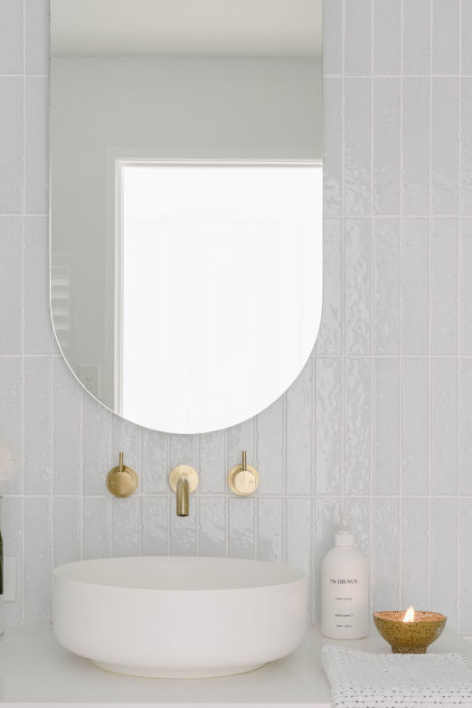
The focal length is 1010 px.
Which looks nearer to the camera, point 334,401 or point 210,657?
point 210,657

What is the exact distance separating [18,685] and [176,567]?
14.8 inches

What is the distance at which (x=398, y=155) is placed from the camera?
5.82ft

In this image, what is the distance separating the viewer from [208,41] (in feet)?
5.82

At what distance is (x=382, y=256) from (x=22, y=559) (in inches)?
31.4

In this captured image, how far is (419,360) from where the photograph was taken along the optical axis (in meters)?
1.75

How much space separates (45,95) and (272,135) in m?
0.39

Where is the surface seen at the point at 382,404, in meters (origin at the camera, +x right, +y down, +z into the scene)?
(0.25, 0.09, 1.74)

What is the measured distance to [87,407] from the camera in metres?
1.71

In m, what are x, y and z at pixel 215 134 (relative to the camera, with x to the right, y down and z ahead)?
(-0.04, -0.36, 1.76)

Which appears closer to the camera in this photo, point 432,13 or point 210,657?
point 210,657

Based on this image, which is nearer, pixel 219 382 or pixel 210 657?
pixel 210 657

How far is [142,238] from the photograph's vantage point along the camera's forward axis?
1739 millimetres

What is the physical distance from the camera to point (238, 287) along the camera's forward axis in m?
1.75

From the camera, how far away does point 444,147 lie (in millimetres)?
1779

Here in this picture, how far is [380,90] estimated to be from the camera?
70.2 inches

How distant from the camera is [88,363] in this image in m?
1.71

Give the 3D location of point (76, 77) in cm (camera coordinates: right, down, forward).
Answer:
(-27, -46, 175)

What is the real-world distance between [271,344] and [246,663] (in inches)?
24.2

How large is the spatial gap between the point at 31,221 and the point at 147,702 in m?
0.87

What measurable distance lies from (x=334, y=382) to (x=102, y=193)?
1.65ft
